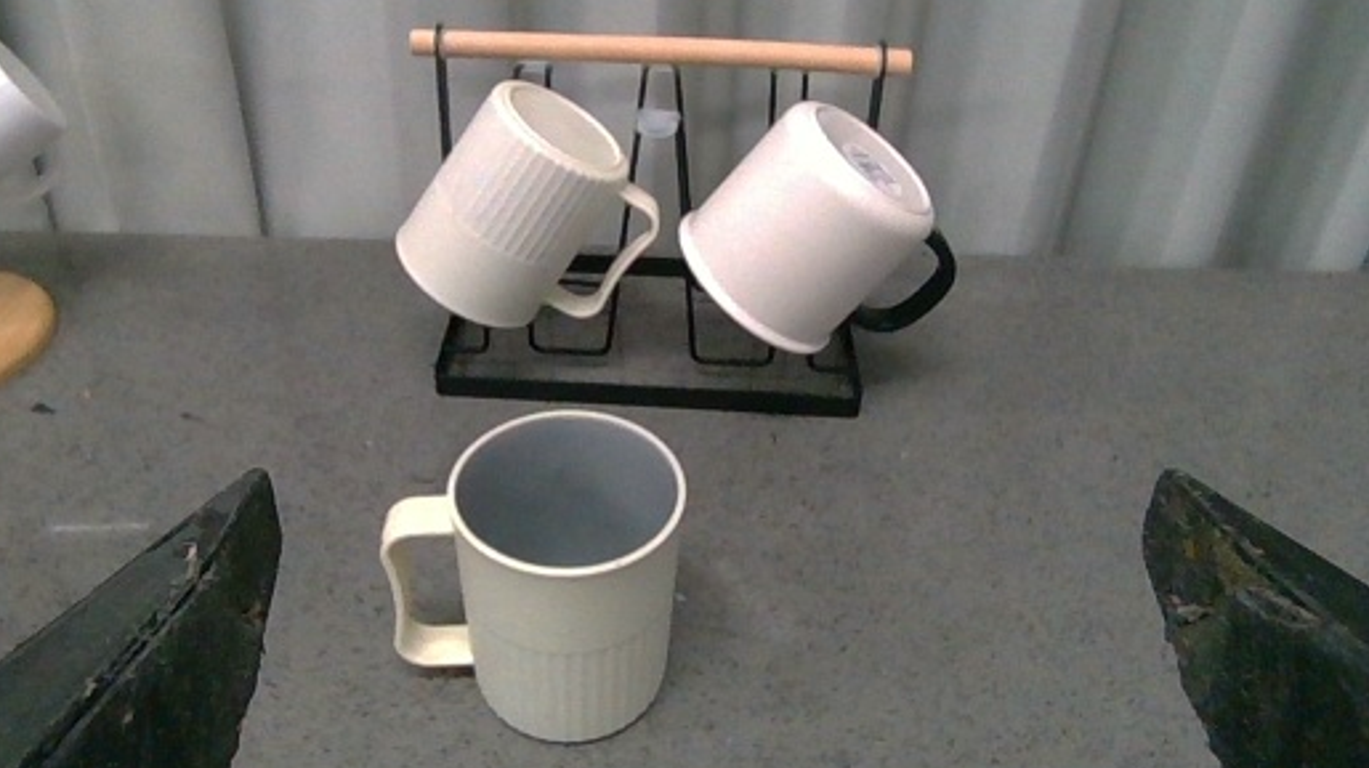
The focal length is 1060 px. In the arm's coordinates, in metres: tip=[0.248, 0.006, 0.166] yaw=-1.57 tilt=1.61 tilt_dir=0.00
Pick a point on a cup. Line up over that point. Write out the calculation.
Cup: at (559, 572)
Where the gripper would land: below the image
Offset right in the image ≈ -0.026 m
Offset up in the image ≈ 0.176 m
Image right, in the arm's axes = (cos(yaw), sin(yaw)) = (cos(-1.57), sin(-1.57)) = (0.001, -1.000)
Image up, in the arm's axes = (-sin(yaw), cos(yaw)) = (1.000, 0.001)
Move = offset right × image right + offset up × image up = -0.026 × (0.001, -1.000) + 0.176 × (1.000, 0.001) = (0.176, 0.026) m
Goal = tip + move = (0.248, 0.006) + (0.176, 0.026) = (0.424, 0.032) m
Length of the move = √(0.176² + 0.026²) = 0.178 m
Lined up already (within 0.02 m)? 0.178 ≥ 0.02, so no
